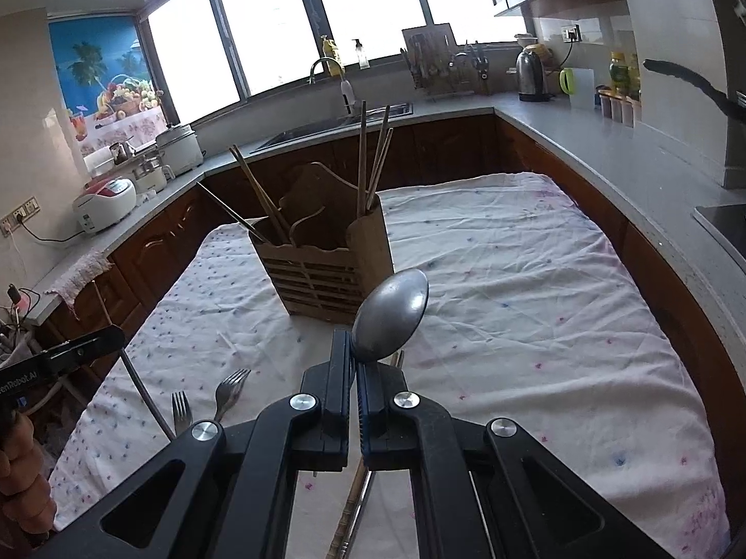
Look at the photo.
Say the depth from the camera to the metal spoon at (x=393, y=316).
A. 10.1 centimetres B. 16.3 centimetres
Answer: A
